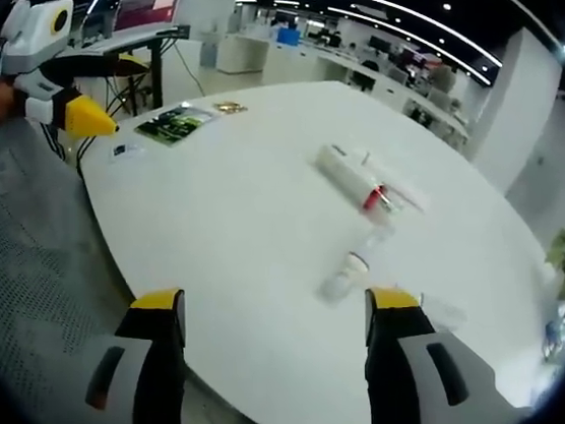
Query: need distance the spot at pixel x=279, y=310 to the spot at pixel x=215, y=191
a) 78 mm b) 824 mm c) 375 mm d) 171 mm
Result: d
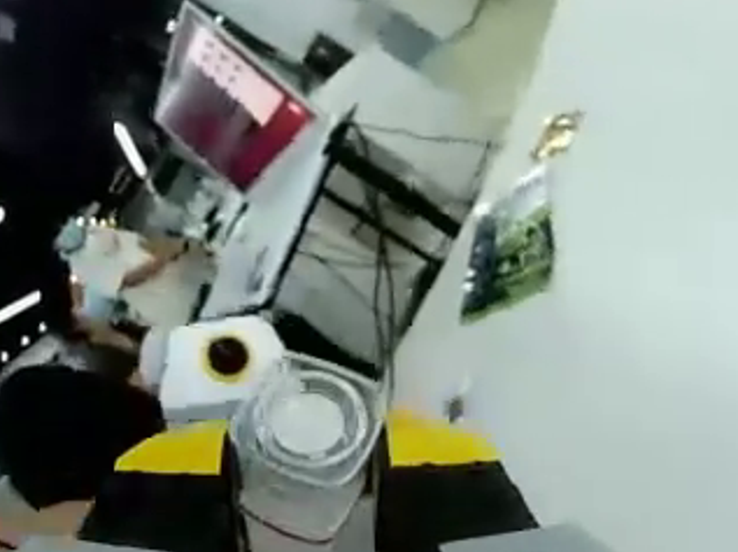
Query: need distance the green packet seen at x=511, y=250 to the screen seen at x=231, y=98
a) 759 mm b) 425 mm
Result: b
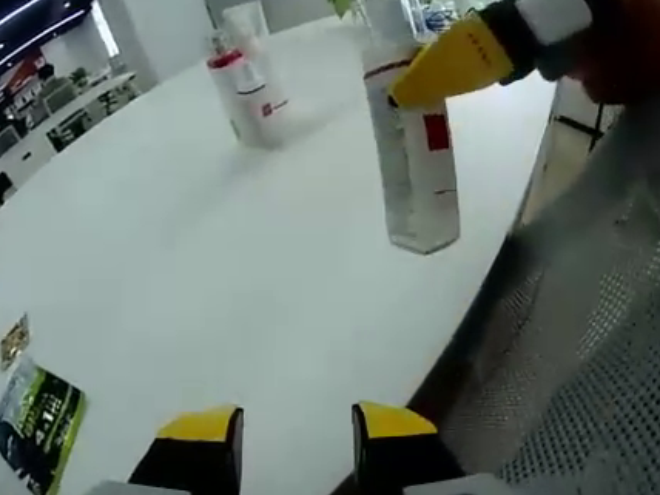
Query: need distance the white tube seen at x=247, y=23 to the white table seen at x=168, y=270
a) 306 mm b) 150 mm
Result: a
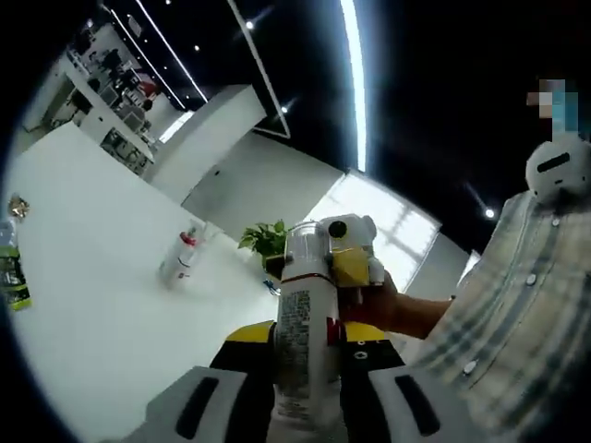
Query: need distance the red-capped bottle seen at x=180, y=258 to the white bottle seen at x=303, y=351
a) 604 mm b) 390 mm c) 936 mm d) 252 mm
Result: b
